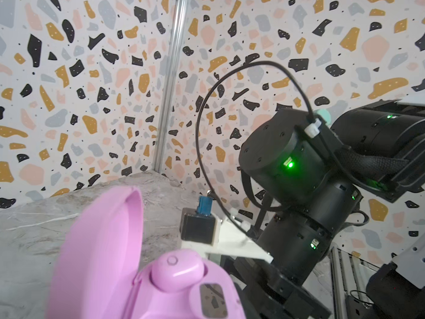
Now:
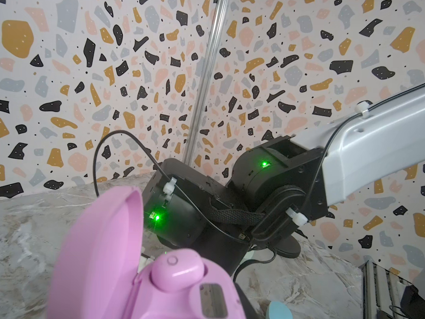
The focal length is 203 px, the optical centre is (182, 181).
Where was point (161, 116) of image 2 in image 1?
[126, 118]
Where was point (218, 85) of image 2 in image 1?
[184, 84]
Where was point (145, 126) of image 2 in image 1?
[109, 130]
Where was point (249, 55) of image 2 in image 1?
[212, 54]
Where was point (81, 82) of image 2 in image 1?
[28, 85]
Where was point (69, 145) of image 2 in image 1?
[19, 157]
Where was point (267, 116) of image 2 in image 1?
[233, 114]
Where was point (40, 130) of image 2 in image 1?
out of view
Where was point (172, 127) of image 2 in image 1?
[138, 129]
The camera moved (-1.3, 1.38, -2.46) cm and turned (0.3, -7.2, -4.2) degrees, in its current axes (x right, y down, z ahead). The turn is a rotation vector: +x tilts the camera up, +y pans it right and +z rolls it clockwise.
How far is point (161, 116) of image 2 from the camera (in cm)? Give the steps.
In image 1: (126, 118)
Lens distortion: small, but non-square pixels can throw off triangulation
Depth ≈ 78.0 cm
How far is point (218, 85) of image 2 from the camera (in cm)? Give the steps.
In image 1: (184, 84)
Lens distortion: small, but non-square pixels can throw off triangulation
Depth ≈ 84.3 cm
